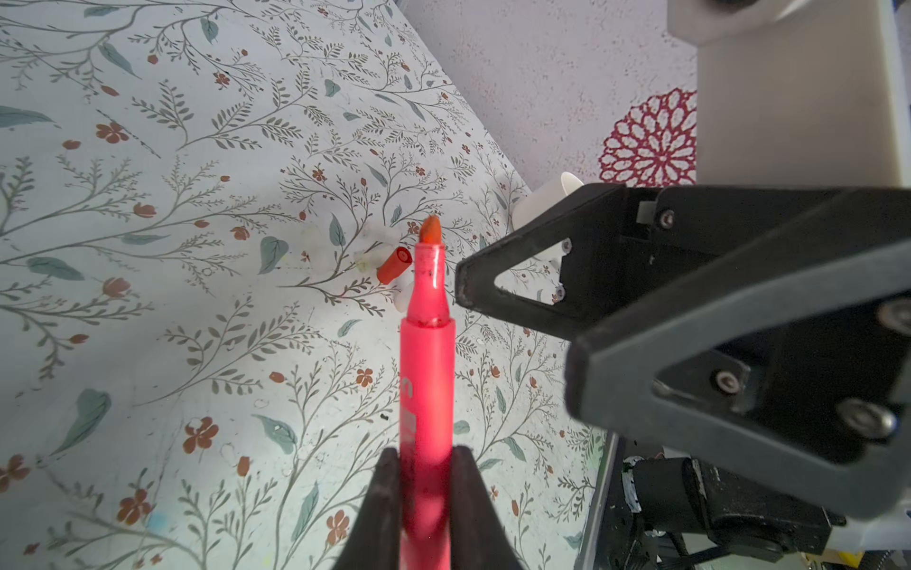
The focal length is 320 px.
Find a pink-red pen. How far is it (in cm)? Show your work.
Pixel: (426, 369)
Edges: (399, 392), (454, 393)
Size in the image = sqrt((454 - 399)^2 + (393 - 392)^2) = 55 px
Real size ≈ 1.5 cm
Depth = focal length * real size / size in the image = 320 * 1.5 / 55 = 8.7 cm
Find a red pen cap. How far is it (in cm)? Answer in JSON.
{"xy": [394, 264], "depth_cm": 27.7}
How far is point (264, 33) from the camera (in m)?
0.348
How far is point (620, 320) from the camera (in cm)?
6.4
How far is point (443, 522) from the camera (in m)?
0.084
